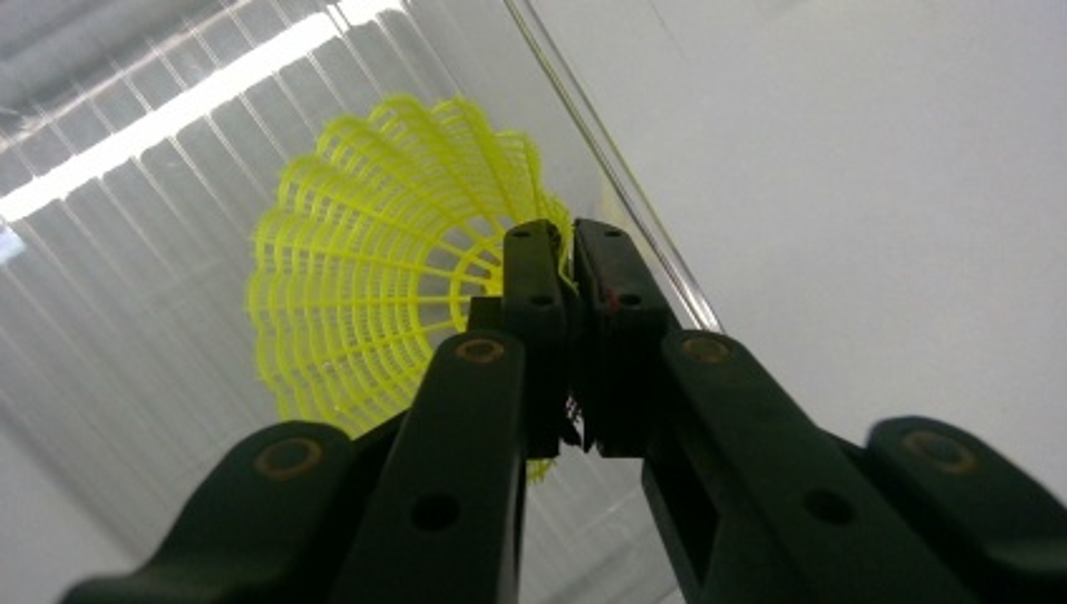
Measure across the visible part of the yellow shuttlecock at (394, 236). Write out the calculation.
Actual size ≈ 9.3 cm
Endpoints: (262, 375), (495, 131)
Size in pixels = √((495 - 262)² + (375 - 131)²) = 337 px
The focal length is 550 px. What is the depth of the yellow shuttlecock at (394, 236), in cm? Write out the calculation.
Distance = focal length · actual size / size in pixels = 550 · 9.3 / 337 = 15.2 cm
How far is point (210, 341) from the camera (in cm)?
14.8
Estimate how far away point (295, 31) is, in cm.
14.4
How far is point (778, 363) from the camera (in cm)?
18.2
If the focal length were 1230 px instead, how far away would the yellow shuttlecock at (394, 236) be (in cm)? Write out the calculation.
Distance = focal length · actual size / size in pixels = 1230 · 9.3 / 337 = 33.9 cm
